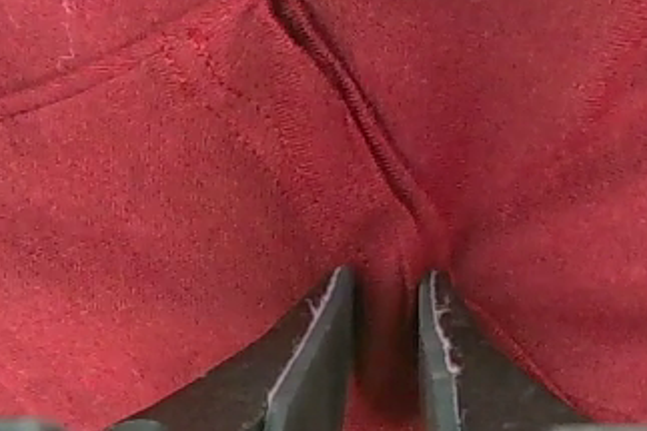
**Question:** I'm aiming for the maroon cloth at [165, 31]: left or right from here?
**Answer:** left

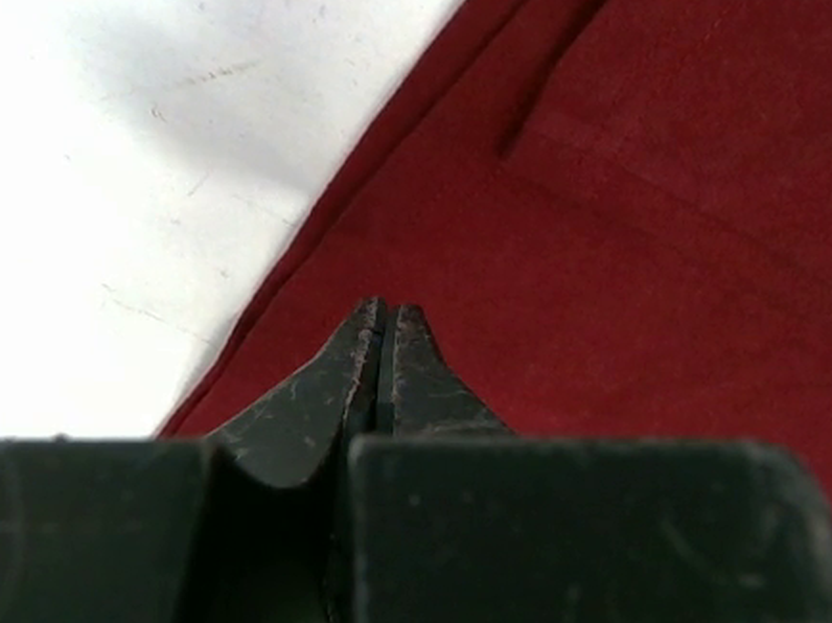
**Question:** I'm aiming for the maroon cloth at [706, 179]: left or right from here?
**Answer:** right

